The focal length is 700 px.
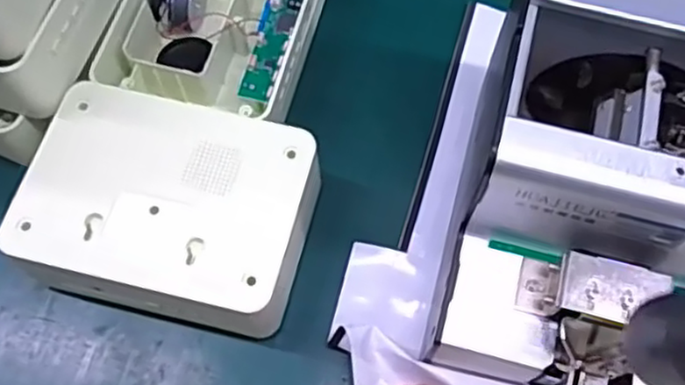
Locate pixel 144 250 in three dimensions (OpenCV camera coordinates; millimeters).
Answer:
(-96, 28, 343)

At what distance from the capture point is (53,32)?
1.168 feet

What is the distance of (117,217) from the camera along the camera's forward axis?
0.35m

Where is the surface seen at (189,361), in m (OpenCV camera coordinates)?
(-0.082, 0.091, 0.378)

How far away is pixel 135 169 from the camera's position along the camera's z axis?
1.181ft

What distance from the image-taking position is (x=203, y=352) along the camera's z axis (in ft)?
1.25

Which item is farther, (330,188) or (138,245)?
(330,188)

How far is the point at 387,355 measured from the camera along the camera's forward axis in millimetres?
359

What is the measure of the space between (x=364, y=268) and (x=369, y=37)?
0.527 feet

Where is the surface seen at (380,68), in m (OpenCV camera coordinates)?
(0.025, -0.080, 0.451)

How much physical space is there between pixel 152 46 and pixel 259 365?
0.21 meters

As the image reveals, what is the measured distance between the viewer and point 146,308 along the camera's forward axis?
0.36 m

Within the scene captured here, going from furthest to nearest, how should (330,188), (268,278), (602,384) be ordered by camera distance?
(330,188) > (268,278) > (602,384)

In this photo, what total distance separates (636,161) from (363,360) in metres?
0.17

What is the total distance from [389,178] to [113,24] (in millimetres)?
182

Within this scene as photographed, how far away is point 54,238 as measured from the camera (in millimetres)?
345

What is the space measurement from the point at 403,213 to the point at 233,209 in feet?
0.35

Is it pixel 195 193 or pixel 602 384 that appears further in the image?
pixel 195 193

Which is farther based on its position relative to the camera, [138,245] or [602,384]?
[138,245]

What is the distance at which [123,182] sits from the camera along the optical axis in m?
0.36

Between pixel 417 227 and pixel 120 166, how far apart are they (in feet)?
0.55

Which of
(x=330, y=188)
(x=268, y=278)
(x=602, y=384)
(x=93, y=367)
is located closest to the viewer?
(x=602, y=384)

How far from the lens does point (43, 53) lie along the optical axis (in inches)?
13.88
